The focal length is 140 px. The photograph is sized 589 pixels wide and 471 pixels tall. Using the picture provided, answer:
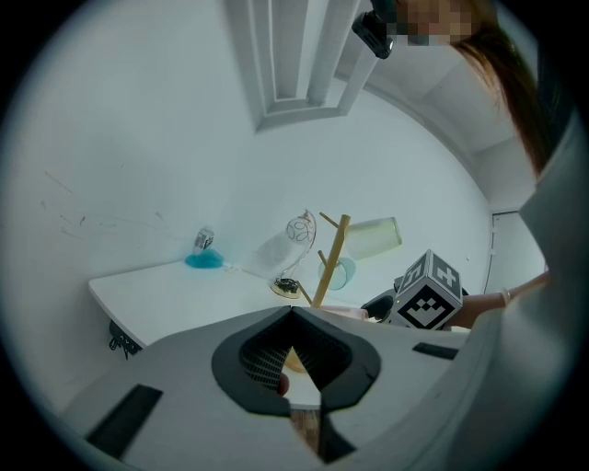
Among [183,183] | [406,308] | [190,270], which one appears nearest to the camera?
[406,308]

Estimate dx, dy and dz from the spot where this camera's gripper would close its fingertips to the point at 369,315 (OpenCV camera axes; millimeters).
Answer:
(150, 119, 138)

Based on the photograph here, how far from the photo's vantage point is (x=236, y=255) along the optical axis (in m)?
0.722

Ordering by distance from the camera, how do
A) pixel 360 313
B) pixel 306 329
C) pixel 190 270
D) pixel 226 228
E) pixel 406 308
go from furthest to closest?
pixel 226 228 → pixel 190 270 → pixel 360 313 → pixel 406 308 → pixel 306 329

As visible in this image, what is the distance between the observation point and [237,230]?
0.727 meters

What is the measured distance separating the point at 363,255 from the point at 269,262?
563 millimetres

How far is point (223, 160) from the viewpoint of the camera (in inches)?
22.94

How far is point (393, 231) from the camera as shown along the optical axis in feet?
0.690

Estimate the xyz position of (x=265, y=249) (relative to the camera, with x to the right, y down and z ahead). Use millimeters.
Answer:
(-154, 82, 735)

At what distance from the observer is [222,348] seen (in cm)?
4.9

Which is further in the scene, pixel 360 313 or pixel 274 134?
pixel 274 134

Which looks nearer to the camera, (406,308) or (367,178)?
(406,308)

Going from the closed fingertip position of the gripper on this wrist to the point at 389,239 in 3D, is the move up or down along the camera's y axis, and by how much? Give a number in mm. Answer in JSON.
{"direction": "up", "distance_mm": 44}

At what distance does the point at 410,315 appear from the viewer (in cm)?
12.5

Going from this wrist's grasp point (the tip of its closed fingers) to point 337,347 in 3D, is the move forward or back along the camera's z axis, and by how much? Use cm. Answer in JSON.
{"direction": "back", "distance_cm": 5.3}

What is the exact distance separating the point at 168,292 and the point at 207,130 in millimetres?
561

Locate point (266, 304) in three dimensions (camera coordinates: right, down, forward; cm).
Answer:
(-10.0, 25.0, 46.4)

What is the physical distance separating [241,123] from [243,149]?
0.516 ft

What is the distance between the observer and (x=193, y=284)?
38.7 centimetres

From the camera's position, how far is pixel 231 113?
1.550 ft

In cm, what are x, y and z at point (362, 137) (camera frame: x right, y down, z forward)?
(47.5, -68.1, 80.2)

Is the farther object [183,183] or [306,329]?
[183,183]

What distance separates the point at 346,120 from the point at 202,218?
3.662ft

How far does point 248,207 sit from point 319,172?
454 millimetres

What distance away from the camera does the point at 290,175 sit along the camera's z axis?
0.758 meters

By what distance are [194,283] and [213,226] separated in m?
0.336

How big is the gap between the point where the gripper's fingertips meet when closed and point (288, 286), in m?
0.529
